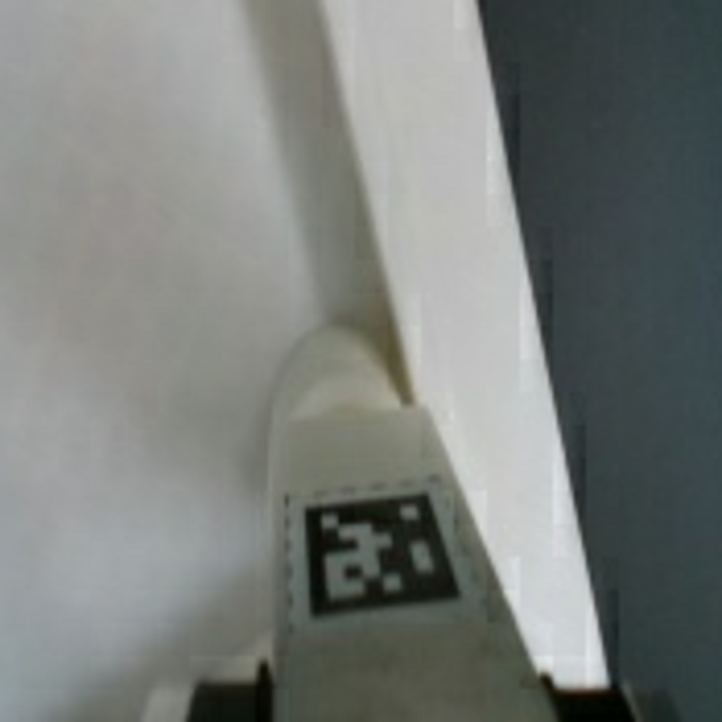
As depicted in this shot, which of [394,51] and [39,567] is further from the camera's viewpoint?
[39,567]

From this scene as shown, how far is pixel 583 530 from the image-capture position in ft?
0.585

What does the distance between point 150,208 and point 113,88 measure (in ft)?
0.055

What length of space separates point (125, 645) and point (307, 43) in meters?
0.097

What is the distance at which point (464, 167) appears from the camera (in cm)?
13.2

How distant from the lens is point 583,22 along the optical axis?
15.9cm

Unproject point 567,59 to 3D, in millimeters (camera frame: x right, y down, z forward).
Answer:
(50, -41, 159)

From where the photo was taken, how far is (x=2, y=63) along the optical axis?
145 millimetres

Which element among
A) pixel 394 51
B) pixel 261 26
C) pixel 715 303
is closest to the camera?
pixel 394 51

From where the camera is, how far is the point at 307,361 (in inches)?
6.22

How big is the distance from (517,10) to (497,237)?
4.0 centimetres

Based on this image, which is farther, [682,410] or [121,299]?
[682,410]

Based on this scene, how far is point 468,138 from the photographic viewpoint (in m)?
0.131

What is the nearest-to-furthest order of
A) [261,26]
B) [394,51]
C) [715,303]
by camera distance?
[394,51] → [261,26] → [715,303]

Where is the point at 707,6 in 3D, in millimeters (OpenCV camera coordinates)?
(85, -49, 161)

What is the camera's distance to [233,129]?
0.499ft

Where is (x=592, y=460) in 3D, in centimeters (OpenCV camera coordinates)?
(6.2, 1.5, 17.5)

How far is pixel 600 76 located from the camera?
0.528ft

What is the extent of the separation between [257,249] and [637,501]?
0.109m

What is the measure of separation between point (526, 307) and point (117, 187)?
0.093 meters

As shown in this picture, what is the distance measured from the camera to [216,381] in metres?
0.160

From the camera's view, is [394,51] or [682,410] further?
[682,410]

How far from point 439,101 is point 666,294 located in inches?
3.12
